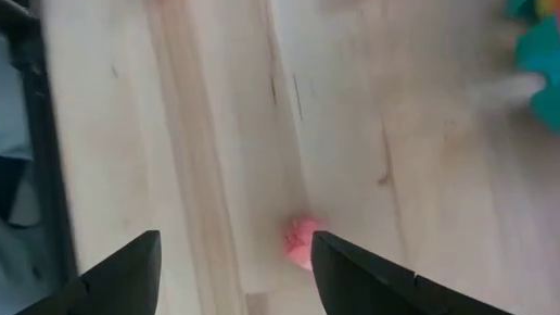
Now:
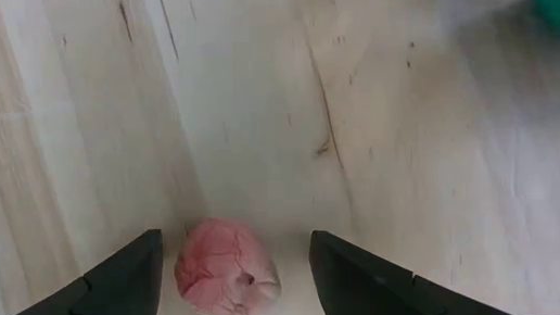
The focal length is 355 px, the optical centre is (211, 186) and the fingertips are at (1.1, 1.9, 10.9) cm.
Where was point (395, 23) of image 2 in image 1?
[440, 109]
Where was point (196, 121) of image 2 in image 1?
[309, 157]
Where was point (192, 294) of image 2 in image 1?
[293, 255]
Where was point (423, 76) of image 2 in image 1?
[455, 146]
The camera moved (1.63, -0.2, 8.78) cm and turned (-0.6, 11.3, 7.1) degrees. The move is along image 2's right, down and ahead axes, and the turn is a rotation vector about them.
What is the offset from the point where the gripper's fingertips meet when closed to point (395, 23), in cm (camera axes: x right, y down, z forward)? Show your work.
Match in image 1: (440, 109)
Lens distortion: small
With the camera's turn undone = (440, 109) rotated by (0.6, -11.3, -7.1) degrees = (342, 91)
Shift in y = 91 - 23 = 68 px
Pixels from centre = 91 - 186 = -95 px
Depth = (focal length * move down - pixels from centre * move ahead) / shift = (355 * (-0.2) - (-95) * 8.78) / 68 = (-71 - (-834.1)) / 68 = 763.1 / 68 = 11.2 cm
Right of the camera = (x - centre x) * depth / focal length = (395 - 211) * 11.2 / 355 = 5.8 cm
Down from the camera = (y - centre y) * depth / focal length = (23 - 186) * 11.2 / 355 = -5.1 cm
From the fingertips = (right, down, depth) - fingertips = (5.8, -5.1, 11.2) - (1.1, 1.9, 10.9) = (4.7, -7.0, 0.3) cm
Is that point where the fingertips would close? no
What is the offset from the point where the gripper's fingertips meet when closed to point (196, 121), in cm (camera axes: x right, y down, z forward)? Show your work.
Match in image 1: (309, 157)
Lens distortion: small
With the camera's turn undone = (309, 157) rotated by (0.6, -11.3, -7.1) degrees = (233, 147)
Shift in x = 233 - 196 = 37 px
Pixels from centre = 233 - 211 = 22 px
Depth = (focal length * move right - pixels from centre * move ahead) / shift = (355 * 1.63 - 22 * 8.78) / 37 = (578.65 - 193.16) / 37 = 385.49 / 37 = 10.4 cm
Right of the camera = (x - centre x) * depth / focal length = (196 - 211) * 10.4 / 355 = -0.4 cm
Down from the camera = (y - centre y) * depth / focal length = (121 - 186) * 10.4 / 355 = -1.9 cm
From the fingertips = (right, down, depth) - fingertips = (-0.4, -1.9, 10.4) - (1.1, 1.9, 10.9) = (-1.5, -3.8, -0.5) cm
Is that point where the fingertips would close? no
